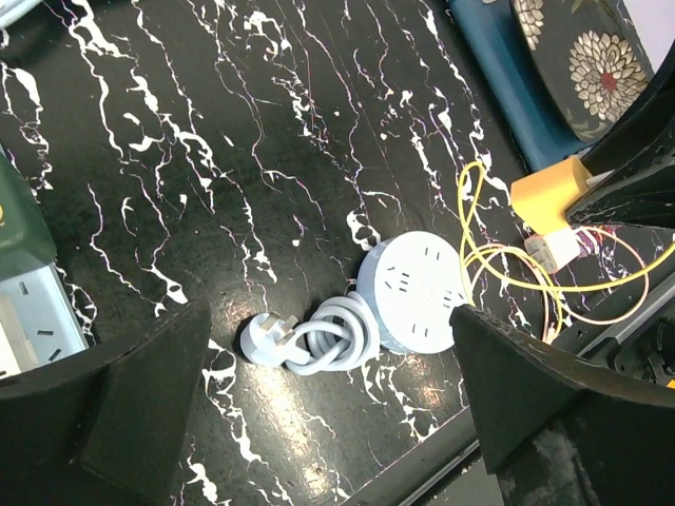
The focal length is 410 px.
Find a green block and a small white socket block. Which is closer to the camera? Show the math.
Green block: pixel (26, 242), depth ≈ 19.0 cm
Small white socket block: pixel (408, 281), depth ≈ 32.9 cm
Comparison: 19.0 < 32.9
Closer: green block
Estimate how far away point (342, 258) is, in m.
0.34
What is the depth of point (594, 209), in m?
0.24
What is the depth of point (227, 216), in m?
0.31
